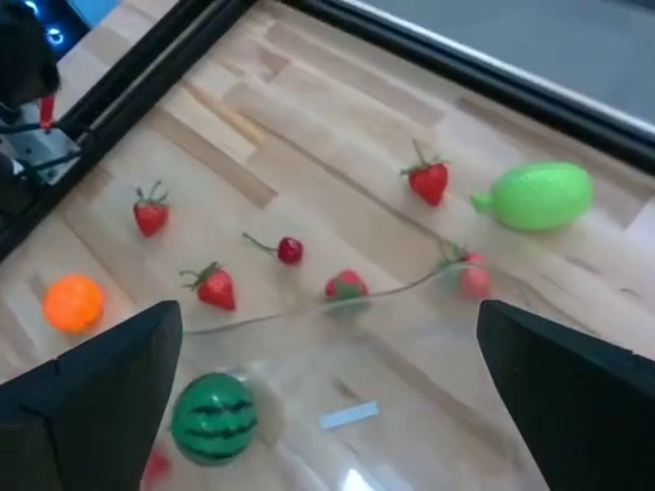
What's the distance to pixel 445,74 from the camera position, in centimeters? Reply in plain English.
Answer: It's 42.6 centimeters away.
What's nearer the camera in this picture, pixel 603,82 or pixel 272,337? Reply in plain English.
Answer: I'd say pixel 272,337.
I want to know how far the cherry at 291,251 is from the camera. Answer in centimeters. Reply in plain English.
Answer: About 37.3 centimeters.
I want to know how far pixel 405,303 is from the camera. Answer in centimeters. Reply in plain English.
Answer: 35.6 centimeters from the camera.
